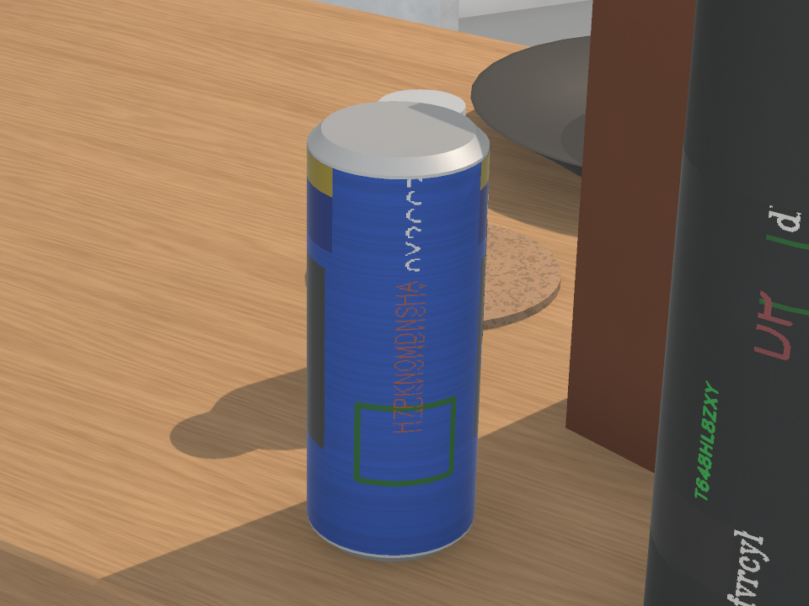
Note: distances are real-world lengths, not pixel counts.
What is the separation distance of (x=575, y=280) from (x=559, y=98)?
30.8 centimetres

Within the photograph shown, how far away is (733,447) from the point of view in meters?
0.516

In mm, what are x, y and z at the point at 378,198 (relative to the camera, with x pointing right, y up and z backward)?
(-7, 29, -565)

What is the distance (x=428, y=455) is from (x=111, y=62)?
0.484 metres

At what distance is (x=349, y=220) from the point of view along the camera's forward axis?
57.2 cm

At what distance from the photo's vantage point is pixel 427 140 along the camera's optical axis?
576 millimetres

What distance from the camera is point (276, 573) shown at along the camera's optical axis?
2.019 feet

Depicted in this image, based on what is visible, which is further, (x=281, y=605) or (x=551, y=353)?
(x=551, y=353)

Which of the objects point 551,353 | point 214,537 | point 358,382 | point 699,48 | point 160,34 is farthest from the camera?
point 160,34

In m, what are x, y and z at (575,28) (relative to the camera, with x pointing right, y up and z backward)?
(0.300, 0.482, -3.539)

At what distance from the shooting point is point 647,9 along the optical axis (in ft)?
2.024

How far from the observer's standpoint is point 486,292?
0.787 meters

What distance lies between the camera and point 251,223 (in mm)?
852

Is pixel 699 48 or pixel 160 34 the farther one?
pixel 160 34

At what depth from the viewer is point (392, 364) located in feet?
1.928

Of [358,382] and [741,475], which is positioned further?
[358,382]

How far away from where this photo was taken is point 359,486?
60.8 centimetres

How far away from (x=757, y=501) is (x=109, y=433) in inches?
10.12

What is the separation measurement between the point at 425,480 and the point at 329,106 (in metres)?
0.403

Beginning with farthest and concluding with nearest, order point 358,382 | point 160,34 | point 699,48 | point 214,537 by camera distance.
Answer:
1. point 160,34
2. point 214,537
3. point 358,382
4. point 699,48

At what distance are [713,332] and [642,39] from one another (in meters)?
0.142

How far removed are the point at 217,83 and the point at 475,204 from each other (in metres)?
0.449

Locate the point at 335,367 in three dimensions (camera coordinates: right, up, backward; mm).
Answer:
(-20, -19, -595)
